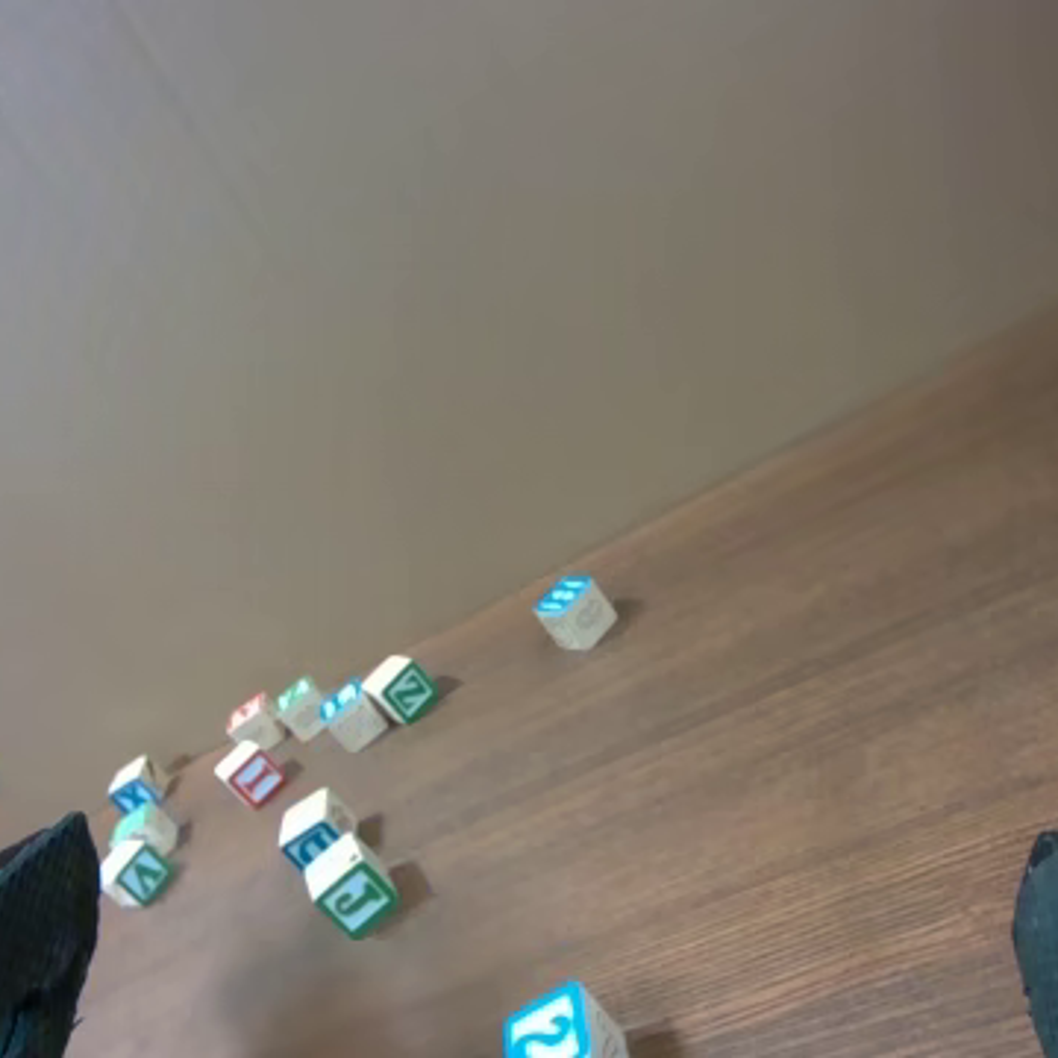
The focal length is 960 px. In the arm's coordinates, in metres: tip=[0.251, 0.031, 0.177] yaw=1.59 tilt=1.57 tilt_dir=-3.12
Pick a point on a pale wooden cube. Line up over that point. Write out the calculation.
Pale wooden cube: at (315, 821)
Spot straight below the gripper: below the image
Offset right in the image ~ -0.254 m
Offset up in the image ~ 0.312 m
Image right, in the arm's axes = (cos(yaw), sin(yaw)) = (cos(1.59), sin(1.59)) = (-0.019, 1.000)
Image up, in the arm's axes = (-sin(yaw), cos(yaw)) = (-1.000, -0.019)
Move = offset right * image right + offset up * image up = -0.254 * (-0.019, 1.000) + 0.312 * (-1.000, -0.019) = (-0.307, -0.260) m
Goal = tip + move = (0.251, 0.031) + (-0.307, -0.260) = (-0.056, -0.229) m
Distance to move = sqrt((-0.307)**2 + (-0.260)**2) = 0.402 m
Already lined up (within 0.02 m)? 0.402 >= 0.02, so no
